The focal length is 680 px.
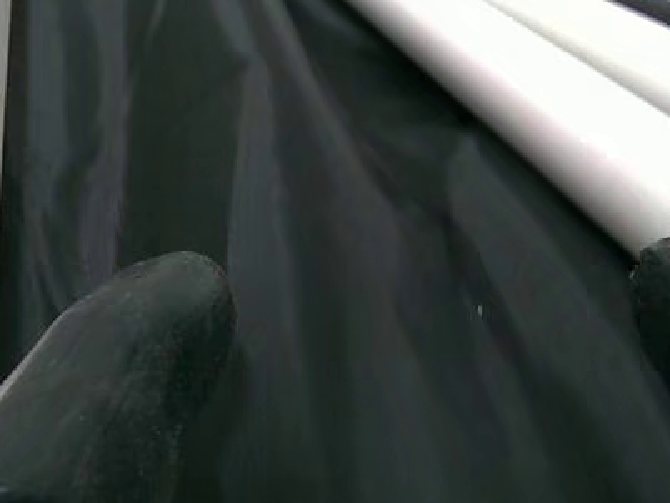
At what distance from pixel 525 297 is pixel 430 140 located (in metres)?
0.076

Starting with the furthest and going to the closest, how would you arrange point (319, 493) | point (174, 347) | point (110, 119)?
1. point (110, 119)
2. point (319, 493)
3. point (174, 347)

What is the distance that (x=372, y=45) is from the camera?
27.7 centimetres

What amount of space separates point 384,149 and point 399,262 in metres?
0.056

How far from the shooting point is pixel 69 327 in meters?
0.071

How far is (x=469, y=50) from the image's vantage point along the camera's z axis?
233 millimetres

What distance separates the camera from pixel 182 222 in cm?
18.4

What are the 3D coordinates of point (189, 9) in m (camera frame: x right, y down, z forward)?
(-0.058, -0.097, 0.272)

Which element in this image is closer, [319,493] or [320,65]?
[319,493]

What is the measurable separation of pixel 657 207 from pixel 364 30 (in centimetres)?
15.3

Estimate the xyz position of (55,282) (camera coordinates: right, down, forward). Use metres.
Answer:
(-0.066, 0.007, 0.166)

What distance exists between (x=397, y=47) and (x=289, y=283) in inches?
5.66

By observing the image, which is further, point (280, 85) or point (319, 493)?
point (280, 85)

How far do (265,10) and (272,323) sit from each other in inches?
6.28

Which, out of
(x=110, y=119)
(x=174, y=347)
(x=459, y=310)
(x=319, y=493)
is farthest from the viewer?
(x=110, y=119)

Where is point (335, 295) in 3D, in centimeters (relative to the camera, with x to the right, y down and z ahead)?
(0.0, 1.1, 16.8)

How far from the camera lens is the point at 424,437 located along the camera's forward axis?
0.461 ft

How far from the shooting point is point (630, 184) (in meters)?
0.185

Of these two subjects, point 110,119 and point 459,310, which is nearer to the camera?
point 459,310

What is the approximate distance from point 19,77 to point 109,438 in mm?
202

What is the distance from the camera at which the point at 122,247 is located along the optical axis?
0.583 ft

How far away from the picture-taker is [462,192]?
0.206 meters

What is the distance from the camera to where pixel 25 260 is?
0.555ft
